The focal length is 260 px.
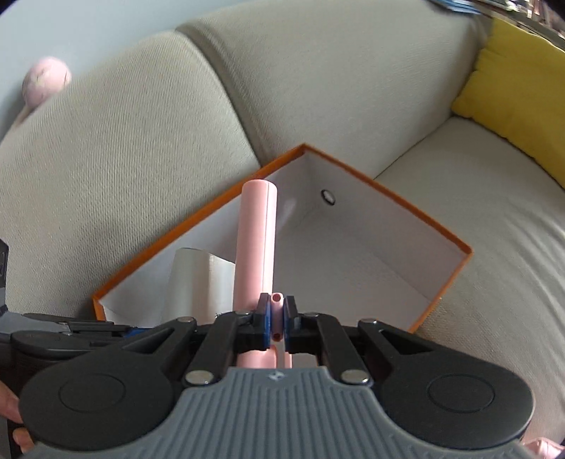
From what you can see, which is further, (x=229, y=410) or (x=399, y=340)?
(x=399, y=340)

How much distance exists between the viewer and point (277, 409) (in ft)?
0.147

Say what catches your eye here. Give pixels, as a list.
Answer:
- white cylinder (194, 278)
- yellow cushion (522, 102)
- beige sofa (476, 226)
- box (388, 261)
- metal eyelet (328, 197)

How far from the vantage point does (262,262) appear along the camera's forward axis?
140 mm

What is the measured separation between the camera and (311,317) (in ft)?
0.324

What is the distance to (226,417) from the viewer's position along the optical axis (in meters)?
0.042

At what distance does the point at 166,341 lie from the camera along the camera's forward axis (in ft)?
0.230

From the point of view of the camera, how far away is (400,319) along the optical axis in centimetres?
28.4

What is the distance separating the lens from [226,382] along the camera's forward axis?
0.053 metres

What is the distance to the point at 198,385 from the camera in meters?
0.051

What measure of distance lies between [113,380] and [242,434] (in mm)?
35

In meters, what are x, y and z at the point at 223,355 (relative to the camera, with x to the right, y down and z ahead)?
(-0.018, 0.031, 0.066)

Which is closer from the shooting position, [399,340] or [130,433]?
[130,433]

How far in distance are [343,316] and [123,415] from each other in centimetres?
28.4

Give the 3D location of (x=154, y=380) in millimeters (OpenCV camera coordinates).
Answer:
(-31, 32, 50)

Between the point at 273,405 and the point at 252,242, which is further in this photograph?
the point at 252,242

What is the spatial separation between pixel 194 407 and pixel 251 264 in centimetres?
9.7
